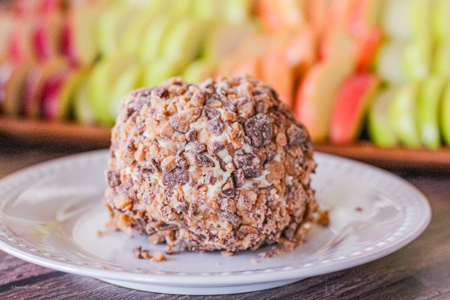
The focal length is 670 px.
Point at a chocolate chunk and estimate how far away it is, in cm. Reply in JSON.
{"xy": [259, 130], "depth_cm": 34.1}
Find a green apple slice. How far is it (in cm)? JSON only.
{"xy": [429, 110], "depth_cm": 48.6}
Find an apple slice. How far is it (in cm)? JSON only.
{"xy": [321, 95], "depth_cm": 51.4}
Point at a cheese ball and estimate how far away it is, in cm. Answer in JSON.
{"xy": [211, 167], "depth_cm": 33.5}
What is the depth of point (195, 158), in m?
0.333
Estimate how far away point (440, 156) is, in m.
0.460
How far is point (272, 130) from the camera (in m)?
0.344
